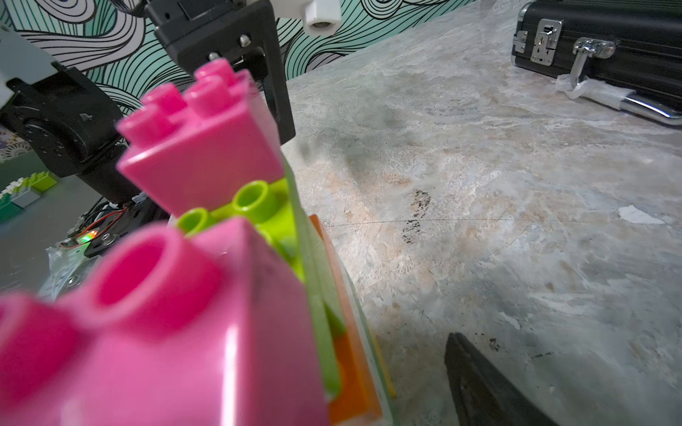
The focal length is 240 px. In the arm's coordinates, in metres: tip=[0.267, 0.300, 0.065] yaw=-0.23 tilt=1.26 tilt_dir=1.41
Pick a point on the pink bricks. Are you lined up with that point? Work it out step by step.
Pink bricks: pixel (206, 156)
Where the gripper would land if lowered vertically: (372, 384)
Gap right in the image ≈ -0.018 m
Gap up in the image ≈ 0.018 m
Image right, in the arm's axes = (cos(yaw), sin(yaw)) = (cos(-0.23), sin(-0.23)) = (0.974, -0.228)
Image up, in the arm's axes = (-sin(yaw), cos(yaw)) = (0.228, 0.974)
Move = gap right × image right + gap up × image up = -0.018 × (0.974, -0.228) + 0.018 × (0.228, 0.974) = (-0.013, 0.022) m
New position = tip + move = (0.267, 0.300) + (-0.013, 0.022) = (0.254, 0.322) m
Distance to move = √((-0.013)² + 0.022²) = 0.026 m
Lined up (within 0.02 m)? 0.026 ≥ 0.02, so no
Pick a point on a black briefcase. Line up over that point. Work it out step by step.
Black briefcase: pixel (609, 48)
Where the gripper would land if lowered vertically: (372, 384)
Gap right in the image ≈ 0.245 m
Gap up in the image ≈ 0.223 m
Image right, in the arm's axes = (cos(yaw), sin(yaw)) = (cos(-0.23), sin(-0.23)) = (0.974, -0.228)
Image up, in the arm's axes = (-sin(yaw), cos(yaw)) = (0.228, 0.974)
Move = gap right × image right + gap up × image up = 0.245 × (0.974, -0.228) + 0.223 × (0.228, 0.974) = (0.289, 0.161) m
New position = tip + move = (0.267, 0.300) + (0.289, 0.161) = (0.556, 0.461) m
Distance to move = √(0.289² + 0.161²) = 0.331 m
Lined up before the move (within 0.02 m)? 0.331 ≥ 0.02, so no
